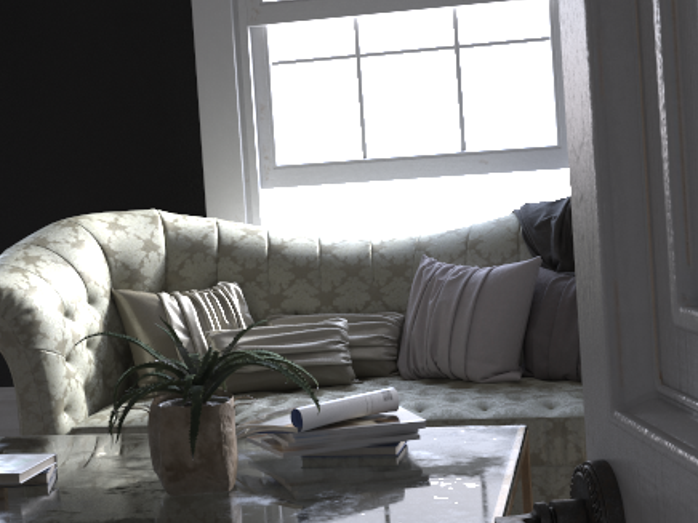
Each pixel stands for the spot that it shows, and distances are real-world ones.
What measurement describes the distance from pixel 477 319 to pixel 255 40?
6.05 feet

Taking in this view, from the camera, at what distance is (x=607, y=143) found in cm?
92

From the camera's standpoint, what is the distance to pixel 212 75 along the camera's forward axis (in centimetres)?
621

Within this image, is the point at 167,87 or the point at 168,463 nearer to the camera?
the point at 168,463

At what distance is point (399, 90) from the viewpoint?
6182mm

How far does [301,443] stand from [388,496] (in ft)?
1.31

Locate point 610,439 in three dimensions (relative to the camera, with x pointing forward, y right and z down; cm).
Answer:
(96, 17, 12)

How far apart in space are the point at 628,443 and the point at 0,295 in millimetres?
4153

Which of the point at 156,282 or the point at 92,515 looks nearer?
the point at 92,515

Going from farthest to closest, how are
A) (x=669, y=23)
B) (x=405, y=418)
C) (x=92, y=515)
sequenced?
(x=405, y=418)
(x=92, y=515)
(x=669, y=23)

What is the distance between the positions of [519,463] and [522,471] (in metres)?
0.39

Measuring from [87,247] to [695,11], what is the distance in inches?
187

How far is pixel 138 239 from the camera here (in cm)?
557

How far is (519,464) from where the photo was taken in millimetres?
3236

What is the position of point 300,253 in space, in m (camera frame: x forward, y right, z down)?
(5.69, -0.20, -0.03)

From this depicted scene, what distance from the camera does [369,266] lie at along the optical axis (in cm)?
563

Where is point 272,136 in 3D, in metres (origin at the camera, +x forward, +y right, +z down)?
(6.27, -0.34, -0.55)

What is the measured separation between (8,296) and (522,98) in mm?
2426

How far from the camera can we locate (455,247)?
18.4 feet

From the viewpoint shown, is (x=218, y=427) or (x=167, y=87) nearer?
(x=218, y=427)

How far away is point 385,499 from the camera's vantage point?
2.90 m

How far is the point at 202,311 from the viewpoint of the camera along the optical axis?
5409 mm

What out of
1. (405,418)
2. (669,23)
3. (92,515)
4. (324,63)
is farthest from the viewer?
(324,63)
